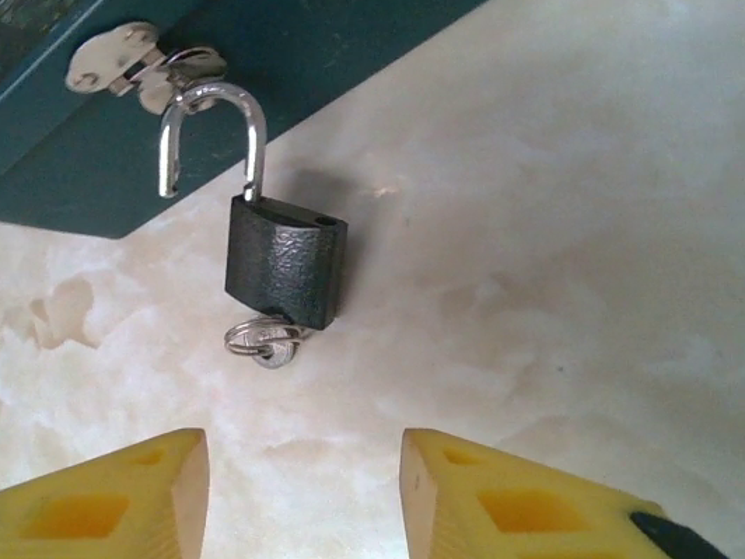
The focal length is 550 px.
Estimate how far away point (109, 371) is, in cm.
19.6
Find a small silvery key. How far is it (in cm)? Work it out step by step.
Position in the image: (268, 341)
Endpoints: (235, 325), (294, 352)
Size in pixels = √((294 − 235)² + (352 − 325)²) = 65 px
Actual size ≈ 1.8 cm
Distance from the camera = focal length × actual size / size in pixels = 550 × 1.8 / 65 = 15.2 cm
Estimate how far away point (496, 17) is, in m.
0.135
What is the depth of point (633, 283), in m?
0.113
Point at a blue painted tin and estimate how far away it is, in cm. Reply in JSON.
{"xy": [315, 4], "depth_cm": 11.9}
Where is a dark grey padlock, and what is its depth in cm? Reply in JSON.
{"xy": [284, 264], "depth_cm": 13.7}
